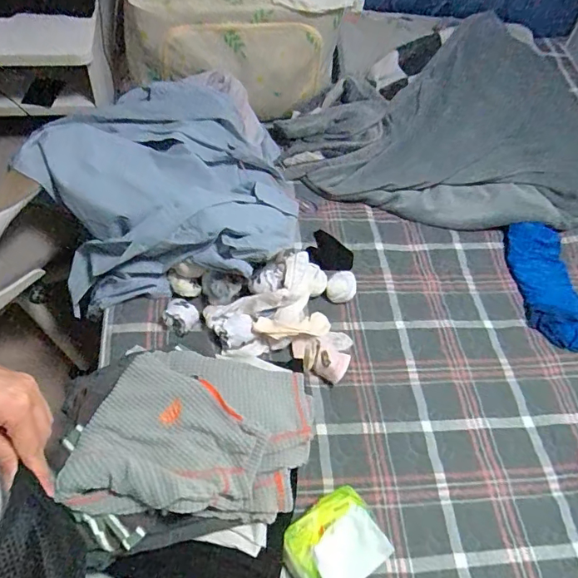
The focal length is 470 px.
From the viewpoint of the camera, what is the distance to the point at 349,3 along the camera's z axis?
3.449 feet

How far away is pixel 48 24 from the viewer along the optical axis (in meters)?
0.974

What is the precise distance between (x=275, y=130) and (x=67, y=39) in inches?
19.84

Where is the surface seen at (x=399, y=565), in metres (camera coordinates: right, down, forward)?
(0.162, 0.408, 0.722)

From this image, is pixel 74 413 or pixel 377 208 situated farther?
pixel 377 208

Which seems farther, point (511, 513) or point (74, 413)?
point (511, 513)

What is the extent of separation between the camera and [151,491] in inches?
23.59

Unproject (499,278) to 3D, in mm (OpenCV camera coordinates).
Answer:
(462, -26, 1058)

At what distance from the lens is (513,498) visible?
31.55 inches

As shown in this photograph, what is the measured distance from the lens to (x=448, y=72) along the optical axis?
1293 millimetres

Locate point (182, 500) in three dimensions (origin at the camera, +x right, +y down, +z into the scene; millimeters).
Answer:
(-136, 266, 599)

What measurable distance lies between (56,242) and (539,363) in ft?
3.473

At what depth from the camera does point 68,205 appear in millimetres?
853

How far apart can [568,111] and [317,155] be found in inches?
31.33

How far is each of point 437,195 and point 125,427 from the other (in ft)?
2.824

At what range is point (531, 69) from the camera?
4.595 ft

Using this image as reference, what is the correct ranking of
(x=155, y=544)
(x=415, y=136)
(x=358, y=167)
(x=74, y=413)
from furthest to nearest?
(x=415, y=136), (x=358, y=167), (x=74, y=413), (x=155, y=544)

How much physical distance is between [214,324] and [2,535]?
52.9 cm

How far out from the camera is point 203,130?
102.2 centimetres

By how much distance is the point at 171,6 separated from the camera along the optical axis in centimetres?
98.8

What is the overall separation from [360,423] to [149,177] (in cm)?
59.0

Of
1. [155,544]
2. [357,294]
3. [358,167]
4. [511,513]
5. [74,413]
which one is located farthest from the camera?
[358,167]
